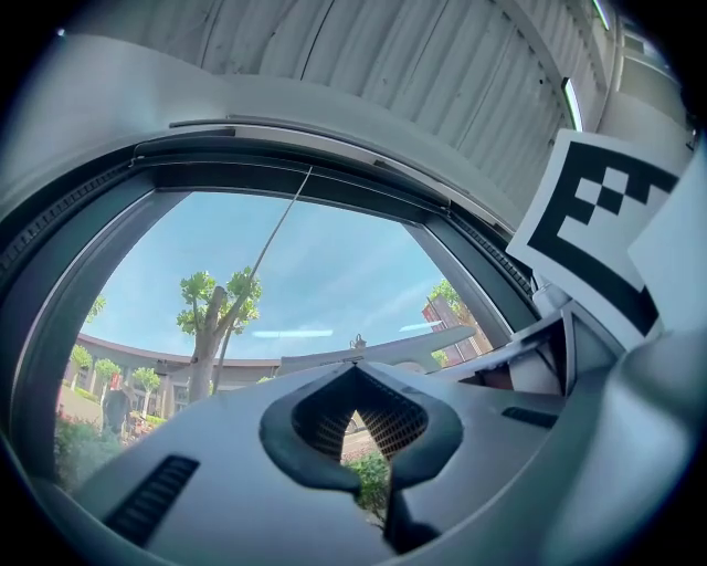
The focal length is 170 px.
Input: the depth at the surface at 475,269, in inches? A rough figure will do.
Output: Approximately 14 inches.
Input: Does the surface at 461,175 lie beyond 100 inches of the camera?
Output: no
Input: How far into the scene is the surface at 454,230, counting from the camera, in inches? A rough figure will do.
Output: 16 inches or so.
Input: Which one is deeper in the image, the surface at 287,158 or the surface at 366,184?
Output: It would be the surface at 366,184.
Input: does the surface at 357,368 exceed 5 inches in distance from the camera
Output: no
Input: What is the Euclidean distance between the surface at 257,181 and the surface at 475,269, in inches? A rough figure will do.
Output: My estimate is 22 inches.
